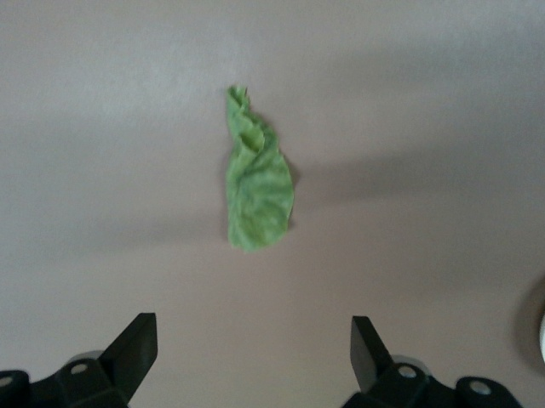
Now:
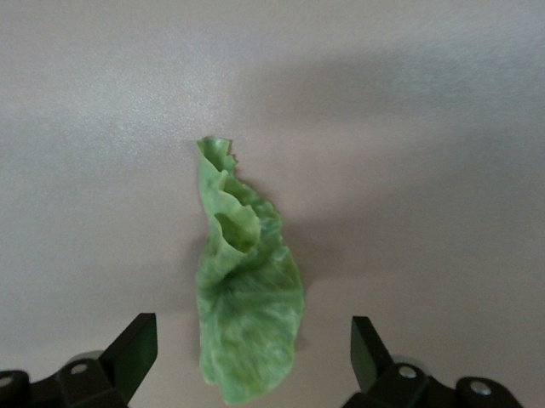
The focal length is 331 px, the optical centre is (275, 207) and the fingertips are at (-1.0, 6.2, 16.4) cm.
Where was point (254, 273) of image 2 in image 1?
[262, 172]
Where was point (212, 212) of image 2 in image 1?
[235, 132]
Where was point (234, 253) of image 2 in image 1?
[249, 154]
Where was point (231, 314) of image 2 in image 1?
[247, 199]
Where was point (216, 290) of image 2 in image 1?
[238, 182]
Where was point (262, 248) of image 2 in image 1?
[266, 157]
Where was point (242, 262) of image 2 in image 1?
[254, 162]
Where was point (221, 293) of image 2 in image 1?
[242, 185]
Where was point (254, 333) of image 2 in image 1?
[261, 212]
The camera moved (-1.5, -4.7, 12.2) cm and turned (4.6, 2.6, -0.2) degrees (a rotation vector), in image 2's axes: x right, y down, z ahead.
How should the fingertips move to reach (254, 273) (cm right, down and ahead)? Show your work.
Same point in image 1: (262, 172)
Lens distortion: small
Corrected for the turn = (262, 172) rotated by (-4.6, -2.6, 0.2) degrees = (247, 199)
Shift in y = 199 - 273 = -74 px
Pixels from centre = 199 - 207 = -8 px
Depth = (focal length * move down - pixels from centre * move ahead) / shift = (331 * (-4.7) - (-8) * 12.2) / (-74) = (-1555.7 - (-97.6)) / (-74) = -1458.1 / (-74) = 19.7 cm
Right of the camera = (x - centre x) * depth / focal length = (254 - 275) * 19.7 / 331 = -1.2 cm
Down from the camera = (y - centre y) * depth / focal length = (273 - 207) * 19.7 / 331 = 3.9 cm
From the fingertips = (right, down, depth) - fingertips = (-1.2, 3.9, 19.7) - (-1.0, 6.2, 16.4) = (-0.2, -2.3, 3.3) cm
Between the fingers? no
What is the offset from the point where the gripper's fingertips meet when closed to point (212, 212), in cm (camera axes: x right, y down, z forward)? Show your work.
Same point in image 1: (235, 132)
Lens distortion: small
Corrected for the turn = (235, 132) rotated by (-4.6, -2.6, 0.2) degrees = (221, 159)
Shift in y = 159 - 212 = -53 px
Pixels from centre = 159 - 207 = -48 px
Depth = (focal length * move down - pixels from centre * move ahead) / shift = (331 * (-4.7) - (-48) * 12.2) / (-53) = (-1555.7 - (-585.6)) / (-53) = -970.1 / (-53) = 18.3 cm
Right of the camera = (x - centre x) * depth / focal length = (212 - 275) * 18.3 / 331 = -3.5 cm
Down from the camera = (y - centre y) * depth / focal length = (212 - 207) * 18.3 / 331 = 0.3 cm
From the fingertips = (right, down, depth) - fingertips = (-3.5, 0.3, 18.3) - (-1.0, 6.2, 16.4) = (-2.5, -5.9, 1.9) cm
Between the fingers? no
